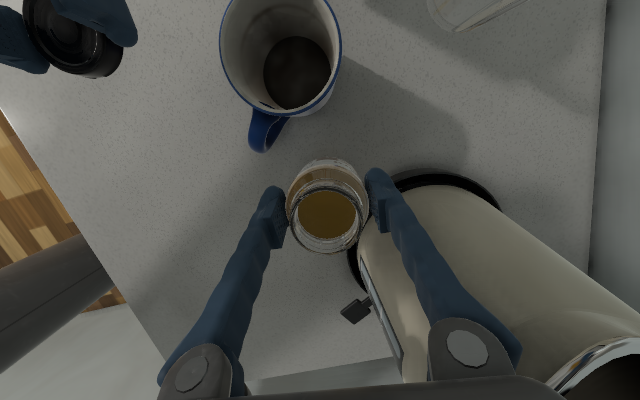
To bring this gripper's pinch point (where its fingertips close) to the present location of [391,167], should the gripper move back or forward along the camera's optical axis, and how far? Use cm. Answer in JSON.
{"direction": "forward", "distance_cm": 9.0}

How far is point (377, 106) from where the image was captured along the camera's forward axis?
0.25 m

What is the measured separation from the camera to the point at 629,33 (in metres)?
0.20

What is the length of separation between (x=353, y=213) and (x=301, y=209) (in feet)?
0.12

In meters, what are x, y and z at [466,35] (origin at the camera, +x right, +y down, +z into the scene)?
(0.140, -0.158, 0.225)

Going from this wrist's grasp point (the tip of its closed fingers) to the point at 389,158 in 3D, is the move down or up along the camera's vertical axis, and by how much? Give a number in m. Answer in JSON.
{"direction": "up", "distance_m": 0.045}

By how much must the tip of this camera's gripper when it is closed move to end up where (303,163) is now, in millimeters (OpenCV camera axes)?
(-24, -40, 92)

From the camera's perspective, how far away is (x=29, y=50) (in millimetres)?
142

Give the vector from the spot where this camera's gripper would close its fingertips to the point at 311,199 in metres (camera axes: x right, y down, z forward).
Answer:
(-0.011, 0.002, -0.010)

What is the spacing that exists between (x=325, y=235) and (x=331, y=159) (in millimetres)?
61

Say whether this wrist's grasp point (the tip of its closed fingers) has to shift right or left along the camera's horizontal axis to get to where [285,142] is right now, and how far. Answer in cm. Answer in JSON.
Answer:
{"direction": "left", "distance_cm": 4.3}

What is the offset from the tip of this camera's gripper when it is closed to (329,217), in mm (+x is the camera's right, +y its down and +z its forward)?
(2, 15, -7)

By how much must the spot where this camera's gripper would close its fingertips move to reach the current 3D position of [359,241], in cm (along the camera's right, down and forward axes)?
(3.9, 4.8, 8.5)

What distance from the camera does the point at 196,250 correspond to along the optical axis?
31.1cm

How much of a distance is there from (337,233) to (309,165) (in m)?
0.06

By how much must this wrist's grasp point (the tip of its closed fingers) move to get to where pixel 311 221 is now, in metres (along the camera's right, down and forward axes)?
(-0.011, 0.018, -0.005)

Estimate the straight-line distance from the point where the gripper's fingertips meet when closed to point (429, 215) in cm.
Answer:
8.6

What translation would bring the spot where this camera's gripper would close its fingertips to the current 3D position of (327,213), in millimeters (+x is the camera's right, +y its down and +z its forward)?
(1, 12, -7)

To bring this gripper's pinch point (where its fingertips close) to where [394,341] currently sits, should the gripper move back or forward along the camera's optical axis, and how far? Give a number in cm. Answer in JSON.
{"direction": "back", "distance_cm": 2.1}

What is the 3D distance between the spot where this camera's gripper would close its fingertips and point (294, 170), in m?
0.11
